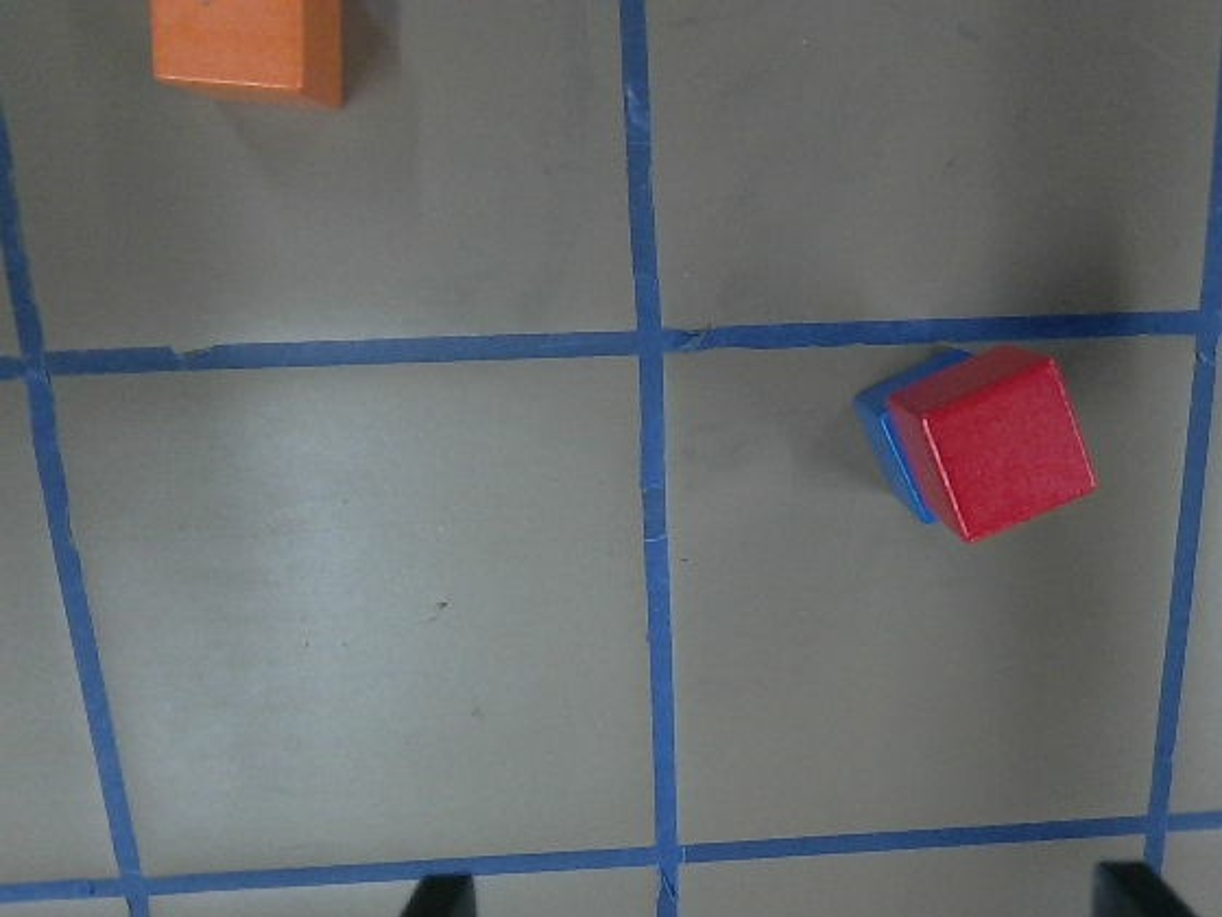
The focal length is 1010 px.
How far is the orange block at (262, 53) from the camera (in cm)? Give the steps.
Physical size ≈ 6.2 cm
Endpoints: (153, 53), (341, 53)
Apparent size = 341 - 153 = 188 px
Distance = focal length * physical size / apparent size = 1010 * 6.2 / 188 = 33.3 cm
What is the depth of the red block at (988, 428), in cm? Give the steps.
Physical size ≈ 6.1 cm
Endpoints: (961, 362), (1026, 519)
Apparent size = sqrt((1026 - 961)^2 + (519 - 362)^2) = 170 px
Distance = focal length * physical size / apparent size = 1010 * 6.1 / 170 = 36.2 cm
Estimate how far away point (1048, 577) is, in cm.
45.4
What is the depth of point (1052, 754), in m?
0.477
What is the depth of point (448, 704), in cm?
45.1
